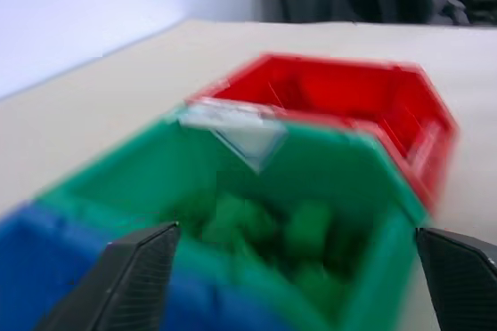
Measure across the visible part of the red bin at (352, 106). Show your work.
Physical size ≈ 18.3 cm
Endpoints: (252, 61), (451, 151)
Size in the image = √((451 - 252)² + (151 - 61)²) = 218 px
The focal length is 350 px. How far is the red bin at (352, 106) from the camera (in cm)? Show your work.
Distance = focal length · physical size / size in the image = 350 · 18.3 / 218 = 29.4 cm
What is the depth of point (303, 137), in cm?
20.6
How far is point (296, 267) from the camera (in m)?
0.20
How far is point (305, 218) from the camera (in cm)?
21.6
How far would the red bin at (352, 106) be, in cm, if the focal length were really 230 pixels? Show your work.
Distance = focal length · physical size / size in the image = 230 · 18.3 / 218 = 19.3 cm
